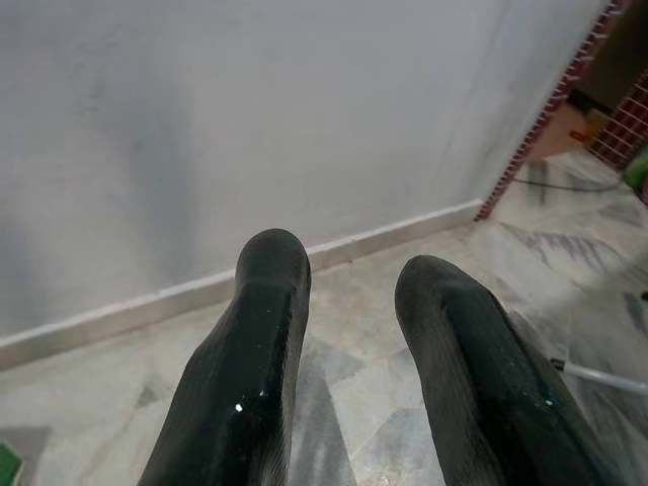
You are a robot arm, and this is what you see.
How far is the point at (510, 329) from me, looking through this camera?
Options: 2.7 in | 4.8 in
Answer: 2.7 in
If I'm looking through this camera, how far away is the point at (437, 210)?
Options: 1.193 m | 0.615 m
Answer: 1.193 m
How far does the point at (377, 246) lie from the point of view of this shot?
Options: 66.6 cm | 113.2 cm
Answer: 113.2 cm
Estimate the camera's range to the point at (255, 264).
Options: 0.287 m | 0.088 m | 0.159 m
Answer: 0.088 m
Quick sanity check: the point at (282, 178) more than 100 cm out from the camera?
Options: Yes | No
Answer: No
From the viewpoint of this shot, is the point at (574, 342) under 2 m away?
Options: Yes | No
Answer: Yes
